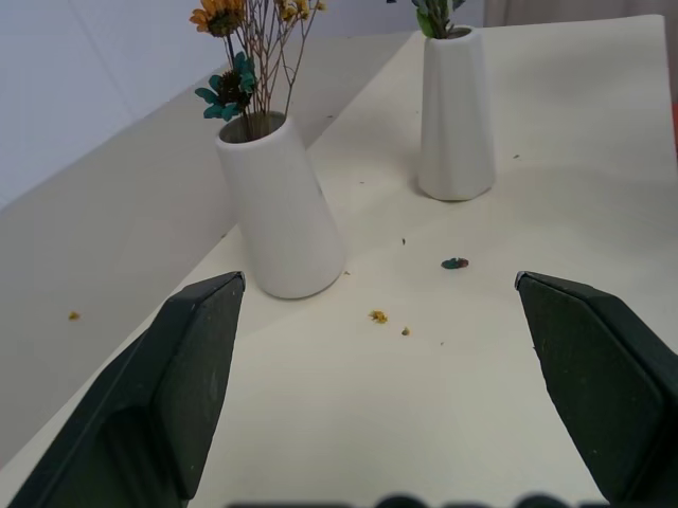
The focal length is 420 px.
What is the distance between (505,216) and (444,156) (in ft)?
0.253

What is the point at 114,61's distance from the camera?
0.683m

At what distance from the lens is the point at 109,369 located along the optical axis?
0.064 m

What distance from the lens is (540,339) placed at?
9.3 cm

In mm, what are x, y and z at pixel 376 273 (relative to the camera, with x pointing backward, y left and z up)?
(-351, -33, -14)

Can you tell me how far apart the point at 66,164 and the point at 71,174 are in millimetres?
43

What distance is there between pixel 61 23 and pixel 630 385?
786mm

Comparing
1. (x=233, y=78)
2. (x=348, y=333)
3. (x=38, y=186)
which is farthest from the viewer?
(x=38, y=186)

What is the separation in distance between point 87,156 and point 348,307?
1.854ft

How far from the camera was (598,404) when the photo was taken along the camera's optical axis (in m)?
0.073

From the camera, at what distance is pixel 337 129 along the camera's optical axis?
555mm

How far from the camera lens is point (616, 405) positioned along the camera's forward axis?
0.068 metres

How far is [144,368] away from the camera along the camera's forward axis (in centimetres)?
6.3

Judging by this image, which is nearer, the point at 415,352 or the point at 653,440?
the point at 653,440

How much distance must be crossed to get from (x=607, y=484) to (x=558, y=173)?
15.26 inches

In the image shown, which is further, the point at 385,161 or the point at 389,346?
the point at 385,161

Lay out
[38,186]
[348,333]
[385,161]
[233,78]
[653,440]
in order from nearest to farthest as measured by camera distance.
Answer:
[653,440] → [233,78] → [348,333] → [385,161] → [38,186]

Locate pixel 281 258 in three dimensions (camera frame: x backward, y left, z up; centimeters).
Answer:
(-31.7, 4.2, -0.1)

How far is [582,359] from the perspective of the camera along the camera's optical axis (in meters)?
0.077

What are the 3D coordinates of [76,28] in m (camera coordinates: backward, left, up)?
(-0.620, 0.392, 0.347)

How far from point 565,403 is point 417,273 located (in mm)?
260

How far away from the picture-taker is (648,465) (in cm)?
6.2

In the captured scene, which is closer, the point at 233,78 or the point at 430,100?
the point at 233,78
